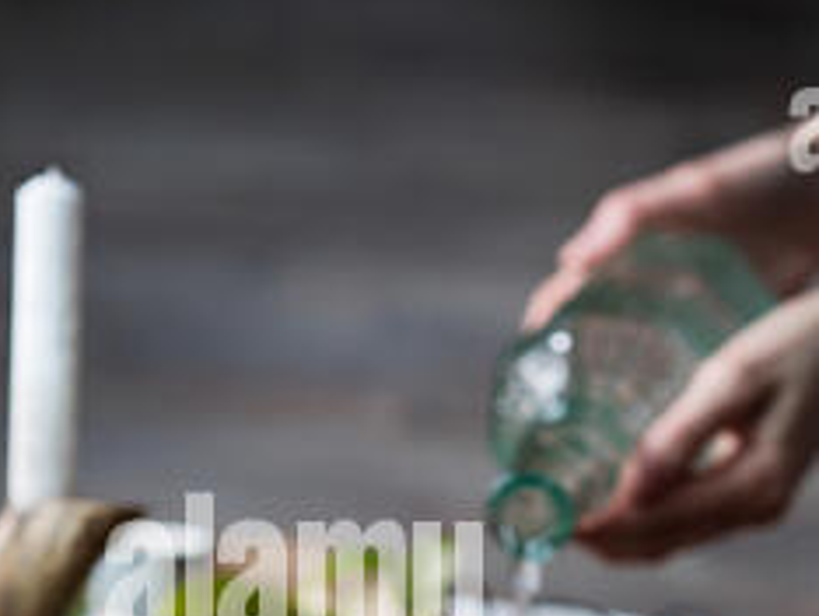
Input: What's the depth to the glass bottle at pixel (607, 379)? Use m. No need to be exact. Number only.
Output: 1.4
